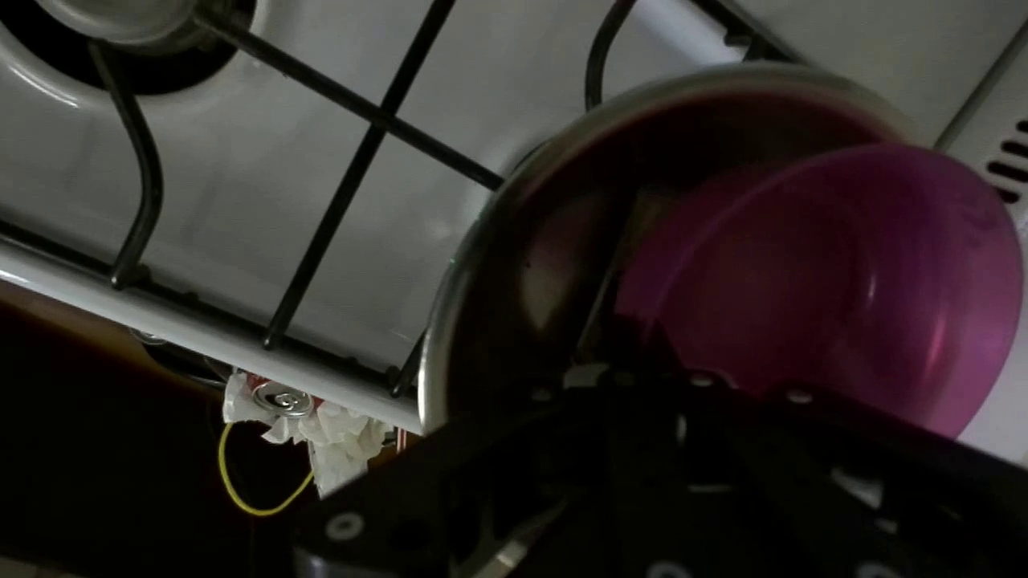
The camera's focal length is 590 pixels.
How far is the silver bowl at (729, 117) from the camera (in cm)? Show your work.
True span ≈ 12.4 cm
Opposite edges: (424, 344), (825, 73)
Apparent span = √((825 - 424)² + (344 - 73)²) = 484 px
Depth = focal length · true span / apparent span = 590 · 12.4 / 484 = 15.1 cm
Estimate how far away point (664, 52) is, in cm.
27.8
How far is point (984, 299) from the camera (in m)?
0.17
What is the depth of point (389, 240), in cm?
29.0
